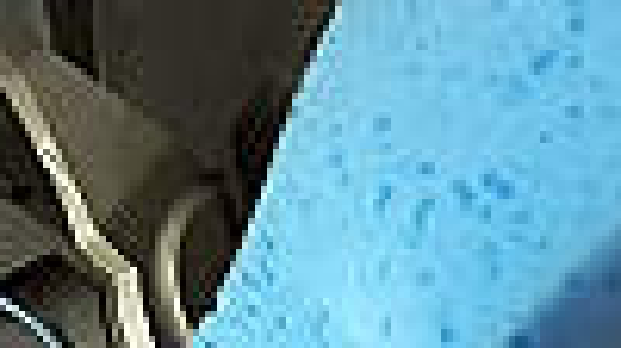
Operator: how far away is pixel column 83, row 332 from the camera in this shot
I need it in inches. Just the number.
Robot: 10.0
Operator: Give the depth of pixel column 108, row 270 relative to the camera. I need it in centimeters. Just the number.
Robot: 24.1
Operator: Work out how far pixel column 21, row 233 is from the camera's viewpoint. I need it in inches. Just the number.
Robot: 9.5
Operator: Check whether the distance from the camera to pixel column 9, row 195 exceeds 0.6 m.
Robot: No
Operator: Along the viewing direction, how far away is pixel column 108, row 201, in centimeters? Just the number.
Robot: 23.9
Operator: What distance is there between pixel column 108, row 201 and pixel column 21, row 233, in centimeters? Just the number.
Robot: 4.0
